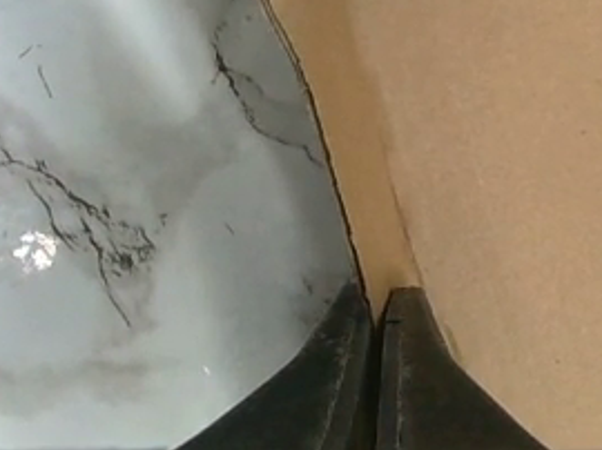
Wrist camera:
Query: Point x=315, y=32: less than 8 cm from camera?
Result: no
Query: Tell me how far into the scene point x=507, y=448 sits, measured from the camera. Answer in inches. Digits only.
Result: 3.1
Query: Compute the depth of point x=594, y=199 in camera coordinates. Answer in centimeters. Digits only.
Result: 15.3
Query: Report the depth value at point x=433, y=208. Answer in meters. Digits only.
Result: 0.150
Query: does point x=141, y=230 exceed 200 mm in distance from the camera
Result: no
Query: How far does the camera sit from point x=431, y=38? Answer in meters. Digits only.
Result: 0.142
